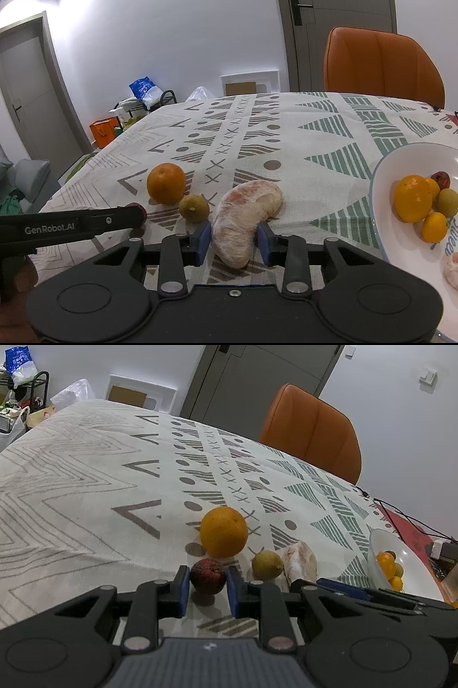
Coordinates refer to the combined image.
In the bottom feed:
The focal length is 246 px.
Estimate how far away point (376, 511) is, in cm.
46.8
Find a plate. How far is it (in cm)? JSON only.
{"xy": [376, 543], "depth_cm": 28.9}
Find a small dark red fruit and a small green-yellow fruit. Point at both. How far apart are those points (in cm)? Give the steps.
Small dark red fruit: at (208, 575), depth ≈ 13.7 cm
Small green-yellow fruit: at (267, 565), depth ≈ 19.2 cm
Difference in the image plane ≈ 4.8 cm
Depth difference = 19.2 - 13.7 = 5.5 cm
Distance = √(difference in the image plane² + depth difference²) = √(4.8² + 5.5²) = 7.3 cm
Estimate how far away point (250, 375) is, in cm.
141.4
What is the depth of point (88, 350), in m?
1.157
